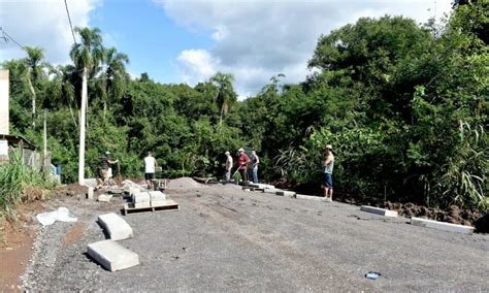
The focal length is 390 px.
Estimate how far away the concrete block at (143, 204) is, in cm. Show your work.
Opposite edges: (133, 205), (150, 204)
Actual span ≈ 39.9 cm
Span in the image = sqrt((150 - 133)^2 + (205 - 204)^2) = 17 px
Distance = focal length * actual span / span in the image = 390 * 39.9 / 17 = 915.4 cm
